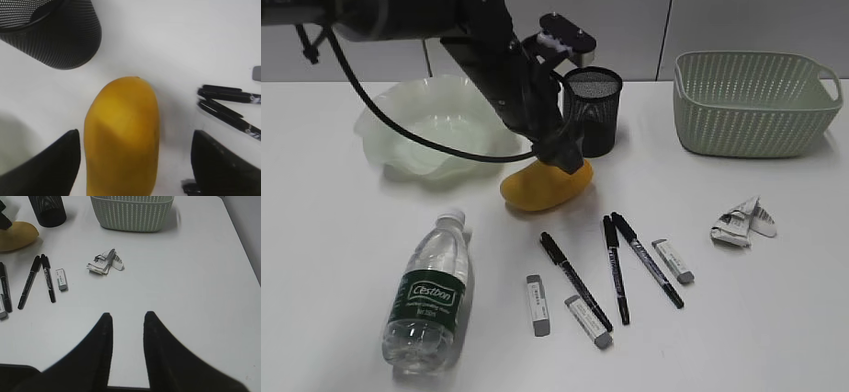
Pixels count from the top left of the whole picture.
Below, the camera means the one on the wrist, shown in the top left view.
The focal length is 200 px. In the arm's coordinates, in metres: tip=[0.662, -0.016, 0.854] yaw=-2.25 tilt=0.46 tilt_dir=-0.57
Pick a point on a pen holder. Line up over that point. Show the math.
Pen holder: pixel (53, 32)
Where the gripper would land: (136, 130)
Offset right in the picture ≈ -0.052 m
Offset up in the picture ≈ 0.068 m
Picture right, in the arm's axes = (cos(yaw), sin(yaw)) = (cos(-2.25), sin(-2.25)) = (-0.628, -0.778)
Picture up, in the arm's axes = (-sin(yaw), cos(yaw)) = (0.778, -0.628)
Move = offset right * picture right + offset up * picture up = -0.052 * (-0.628, -0.778) + 0.068 * (0.778, -0.628) = (0.086, -0.002) m
Goal = tip + move = (0.662, -0.016) + (0.086, -0.002) = (0.748, -0.018) m
Distance to move = sqrt(0.086^2 + (-0.002)^2) = 0.086 m
Lined up to begin with (within 0.02 m)? 0.086 >= 0.02, so no
